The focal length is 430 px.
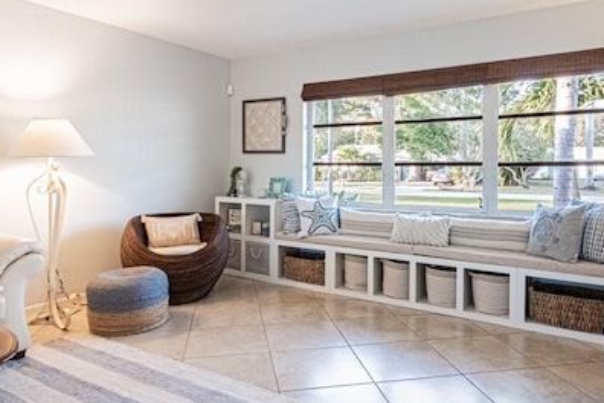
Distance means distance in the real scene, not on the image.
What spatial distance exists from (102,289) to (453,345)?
8.16 ft

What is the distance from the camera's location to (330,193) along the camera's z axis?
15.9ft

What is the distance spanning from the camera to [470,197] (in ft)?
12.8

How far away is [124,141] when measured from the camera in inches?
172

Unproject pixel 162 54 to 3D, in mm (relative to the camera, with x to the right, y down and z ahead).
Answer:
(-1446, -1554, 4668)

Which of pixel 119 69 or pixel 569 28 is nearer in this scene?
pixel 569 28

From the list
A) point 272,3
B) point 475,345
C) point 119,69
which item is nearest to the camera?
point 475,345

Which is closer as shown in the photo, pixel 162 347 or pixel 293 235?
pixel 162 347

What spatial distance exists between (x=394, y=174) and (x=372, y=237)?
71 centimetres

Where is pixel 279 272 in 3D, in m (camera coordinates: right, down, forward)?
(-0.21, 0.75, 4.62)

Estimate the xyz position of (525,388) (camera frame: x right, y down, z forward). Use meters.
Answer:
(1.24, 1.03, 2.28)

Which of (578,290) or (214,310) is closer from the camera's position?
(578,290)

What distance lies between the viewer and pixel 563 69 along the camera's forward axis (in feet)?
10.8

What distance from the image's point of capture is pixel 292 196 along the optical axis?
185 inches

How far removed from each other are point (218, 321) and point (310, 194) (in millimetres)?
1855

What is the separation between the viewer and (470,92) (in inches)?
153

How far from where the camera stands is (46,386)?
2475 mm

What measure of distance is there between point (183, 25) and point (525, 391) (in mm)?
4005

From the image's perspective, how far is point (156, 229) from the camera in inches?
164

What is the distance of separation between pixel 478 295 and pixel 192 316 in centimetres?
232

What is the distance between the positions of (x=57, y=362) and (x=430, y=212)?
3.12m

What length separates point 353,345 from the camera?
2941mm

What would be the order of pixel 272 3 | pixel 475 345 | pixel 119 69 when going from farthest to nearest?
pixel 119 69
pixel 272 3
pixel 475 345
